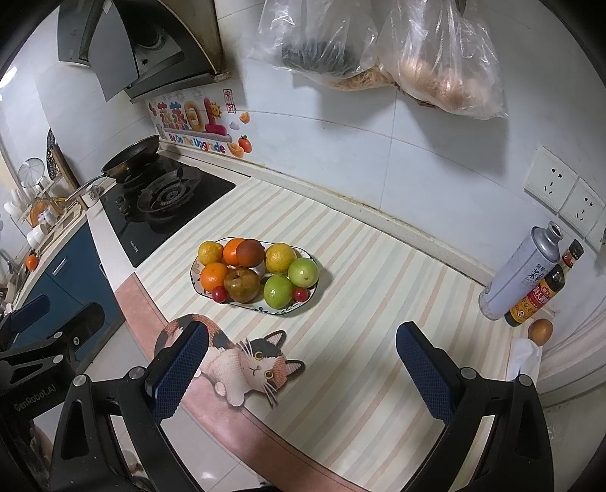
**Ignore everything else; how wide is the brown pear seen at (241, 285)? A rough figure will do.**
About 7 cm

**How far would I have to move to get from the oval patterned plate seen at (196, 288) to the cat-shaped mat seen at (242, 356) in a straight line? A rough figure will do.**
About 17 cm

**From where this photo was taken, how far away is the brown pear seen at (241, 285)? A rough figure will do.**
About 40 cm

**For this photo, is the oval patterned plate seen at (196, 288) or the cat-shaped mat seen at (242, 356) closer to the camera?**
The cat-shaped mat

